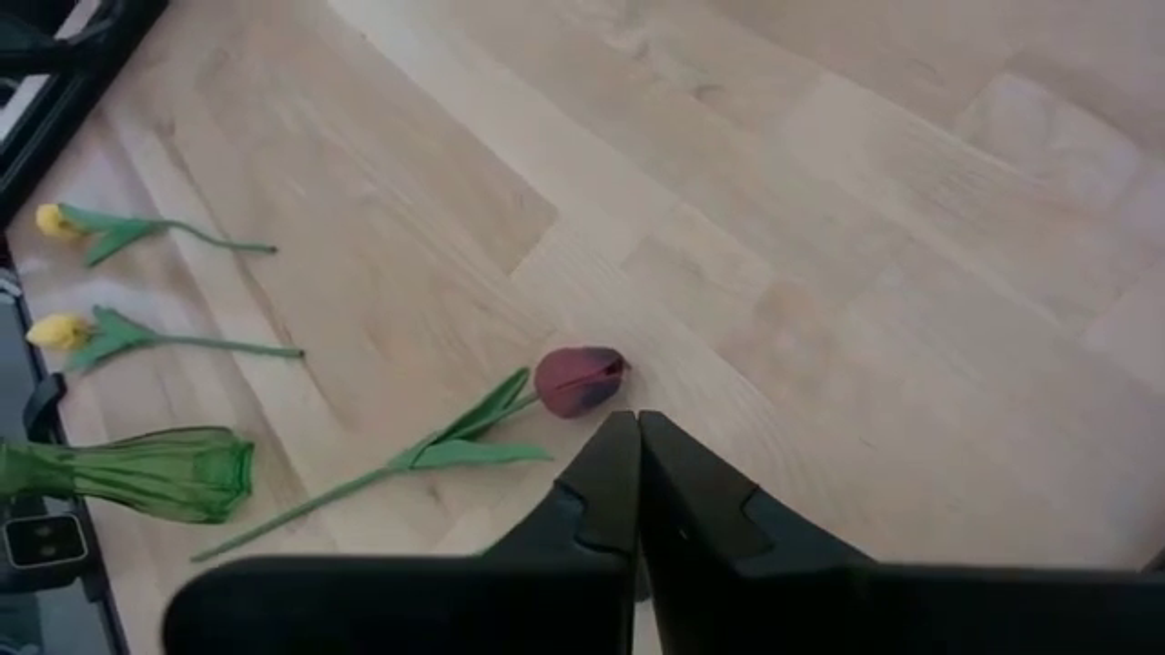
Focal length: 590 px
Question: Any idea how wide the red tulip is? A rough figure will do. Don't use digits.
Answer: four centimetres

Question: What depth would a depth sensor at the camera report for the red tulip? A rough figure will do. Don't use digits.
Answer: twenty-seven centimetres

